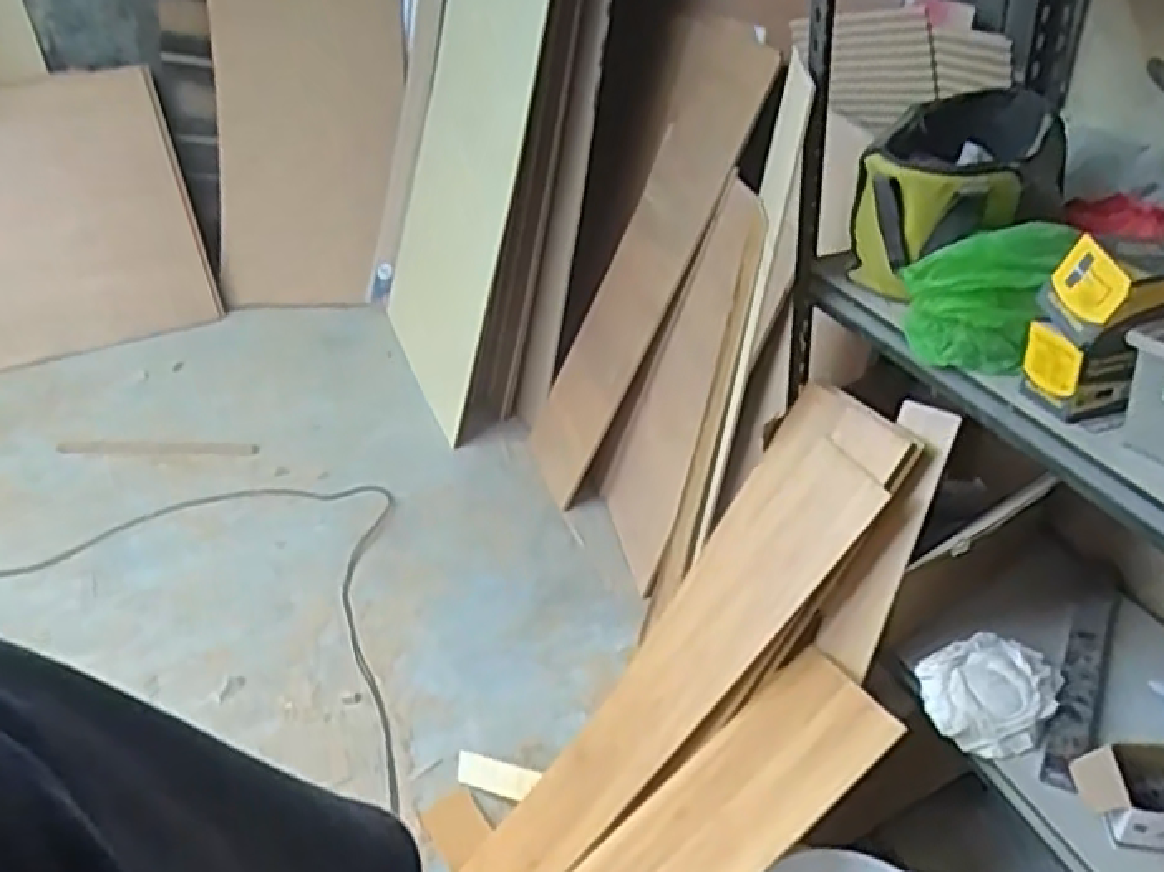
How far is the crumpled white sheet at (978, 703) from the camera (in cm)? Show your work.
Opposite edges: (915, 677), (1062, 677)
Physical span ≈ 20.1 cm
Span in pixels = 1062 − 915 = 147 px
Focal length ≈ 980 px
Depth = focal length × physical span / span in pixels = 980 × 20.1 / 147 = 134.0 cm
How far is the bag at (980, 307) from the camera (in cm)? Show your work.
Opposite edges: (901, 271), (1053, 270)
Physical span ≈ 18.2 cm
Span in pixels = √((1053 − 901)² + (271 − 270)²) = 152 px
Depth = focal length × physical span / span in pixels = 980 × 18.2 / 152 = 117.3 cm
